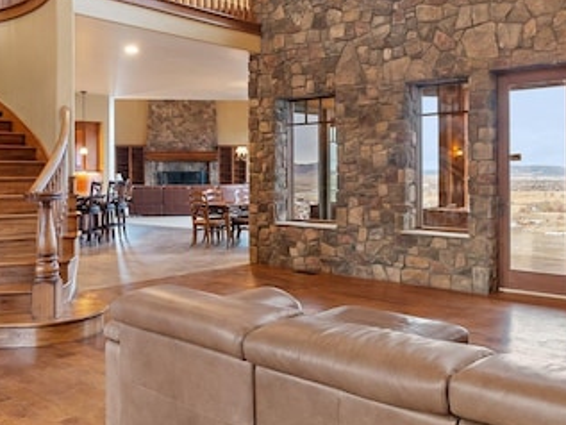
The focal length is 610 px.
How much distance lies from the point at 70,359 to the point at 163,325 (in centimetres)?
205

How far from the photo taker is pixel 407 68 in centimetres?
601

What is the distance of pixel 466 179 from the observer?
5864mm

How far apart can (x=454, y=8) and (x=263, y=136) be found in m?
2.93

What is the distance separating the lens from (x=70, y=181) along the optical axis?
18.3 ft

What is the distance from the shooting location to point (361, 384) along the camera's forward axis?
155cm

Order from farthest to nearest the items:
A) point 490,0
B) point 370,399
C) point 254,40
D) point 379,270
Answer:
point 254,40
point 379,270
point 490,0
point 370,399

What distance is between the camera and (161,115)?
58.1ft

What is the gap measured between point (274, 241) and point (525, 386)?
20.7ft

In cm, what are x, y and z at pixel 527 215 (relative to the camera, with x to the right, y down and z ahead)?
(228, 3, 539)

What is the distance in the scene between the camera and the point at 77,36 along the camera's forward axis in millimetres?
7562

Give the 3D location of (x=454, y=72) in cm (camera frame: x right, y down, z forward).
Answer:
(166, -136, 563)

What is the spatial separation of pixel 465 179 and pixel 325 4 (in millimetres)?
2570

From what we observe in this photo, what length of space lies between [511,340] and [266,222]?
4.04 meters

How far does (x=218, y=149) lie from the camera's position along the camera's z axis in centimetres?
1787

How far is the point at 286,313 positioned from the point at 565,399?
3.31 feet

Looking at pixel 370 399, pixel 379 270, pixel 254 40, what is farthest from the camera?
pixel 254 40

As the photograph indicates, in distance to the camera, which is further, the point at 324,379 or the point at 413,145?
the point at 413,145

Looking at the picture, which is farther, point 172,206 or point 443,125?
point 172,206

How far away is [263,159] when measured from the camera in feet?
24.9

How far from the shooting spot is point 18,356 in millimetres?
4150

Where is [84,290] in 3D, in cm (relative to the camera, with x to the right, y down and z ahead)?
(-178, 70, 599)

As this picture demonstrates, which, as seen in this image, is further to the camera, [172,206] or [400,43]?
[172,206]
